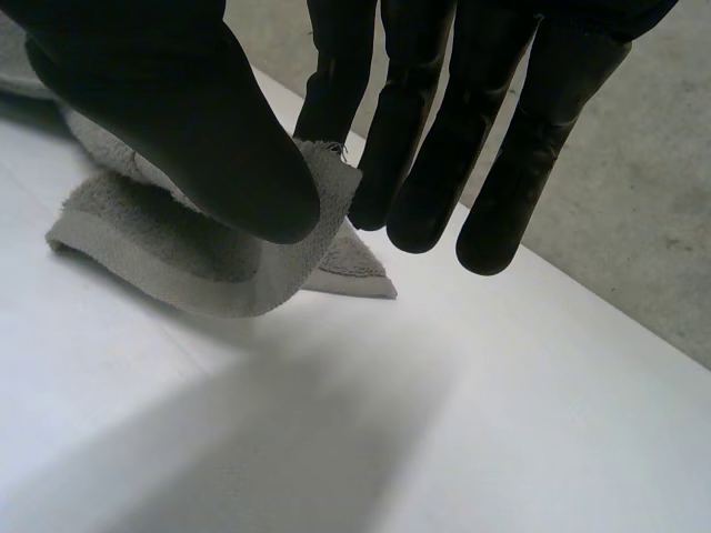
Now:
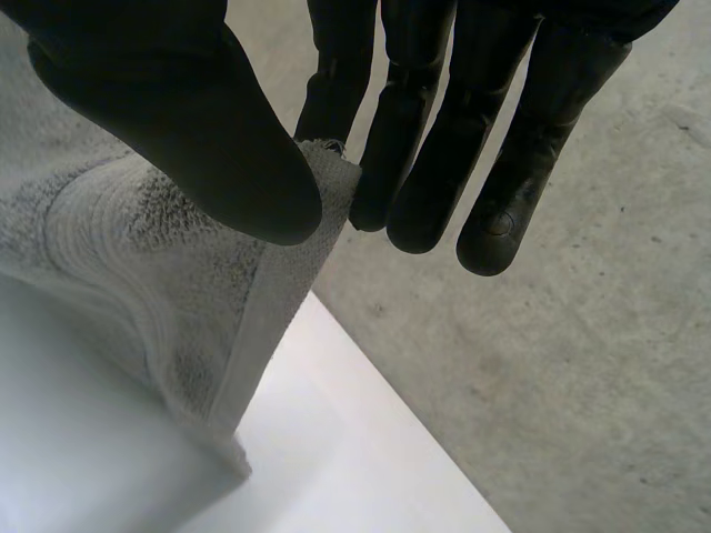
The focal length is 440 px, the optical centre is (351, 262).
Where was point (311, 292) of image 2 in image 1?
hidden
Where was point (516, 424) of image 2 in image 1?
out of view
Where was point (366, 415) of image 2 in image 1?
[544, 294]
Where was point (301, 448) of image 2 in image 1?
[492, 326]
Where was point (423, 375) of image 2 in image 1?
[595, 242]
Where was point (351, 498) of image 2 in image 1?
[573, 375]
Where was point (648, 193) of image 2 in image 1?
out of view
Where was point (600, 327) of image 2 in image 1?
out of view
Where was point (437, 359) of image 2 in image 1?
[610, 216]
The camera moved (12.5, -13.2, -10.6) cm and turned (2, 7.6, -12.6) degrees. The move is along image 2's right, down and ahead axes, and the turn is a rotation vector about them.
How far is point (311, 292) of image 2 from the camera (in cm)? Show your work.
Same point in image 1: hidden, so can't triangulate
Depth: about 79.5 cm
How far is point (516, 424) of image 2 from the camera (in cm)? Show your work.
Same point in image 1: out of view, so can't triangulate
Depth: about 67.4 cm
